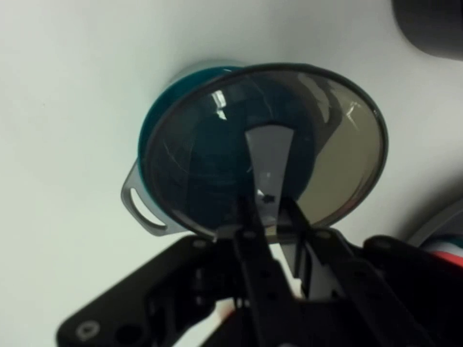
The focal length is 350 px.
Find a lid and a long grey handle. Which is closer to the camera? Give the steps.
Lid: at (271, 135), depth: about 16.3 cm
Long grey handle: at (157, 232), depth: about 24.6 cm
Compare the depths: 16.3 < 24.6
Closer: lid
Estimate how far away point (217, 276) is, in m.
0.12
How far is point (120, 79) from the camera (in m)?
0.28
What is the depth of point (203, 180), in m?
0.18
